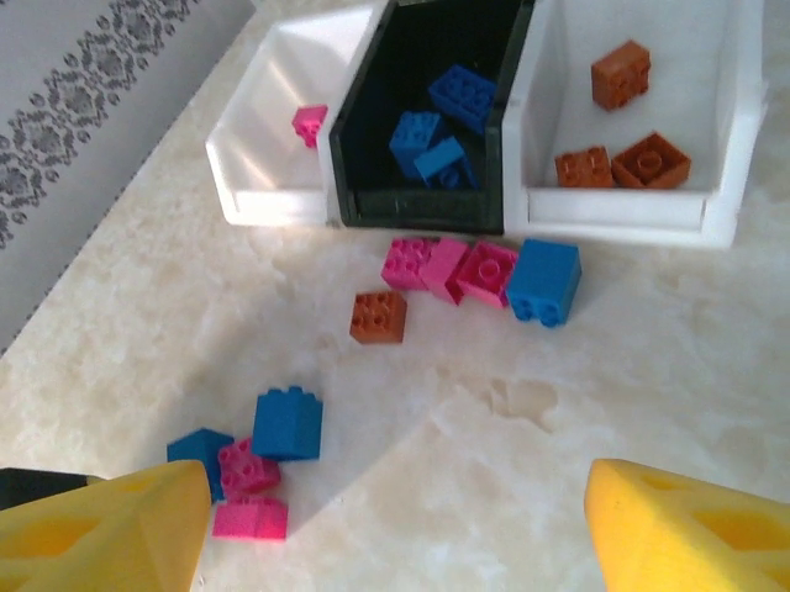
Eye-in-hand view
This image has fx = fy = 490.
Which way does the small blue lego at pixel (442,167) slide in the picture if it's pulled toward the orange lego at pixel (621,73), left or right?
right

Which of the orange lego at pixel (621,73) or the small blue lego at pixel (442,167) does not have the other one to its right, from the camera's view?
the orange lego

